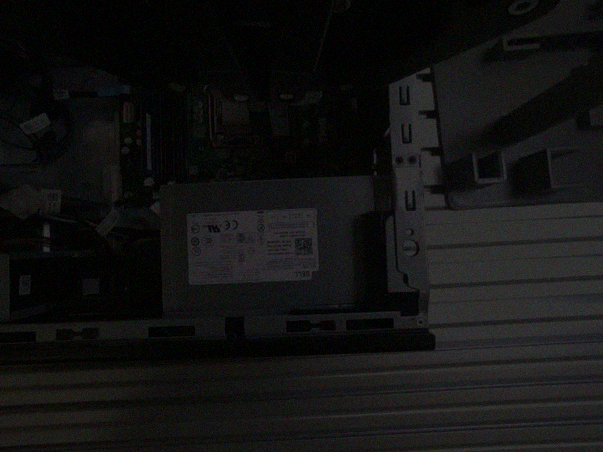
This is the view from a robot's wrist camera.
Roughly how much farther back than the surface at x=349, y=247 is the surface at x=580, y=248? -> The surface at x=580, y=248 sits 155 millimetres further back.
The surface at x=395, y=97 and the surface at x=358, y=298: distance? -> 118 millimetres or so.
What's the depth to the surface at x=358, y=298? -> I'd say 220 millimetres.
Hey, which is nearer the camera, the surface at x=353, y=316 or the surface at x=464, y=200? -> The surface at x=353, y=316 is closest.
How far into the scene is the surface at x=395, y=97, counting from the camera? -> About 211 millimetres.
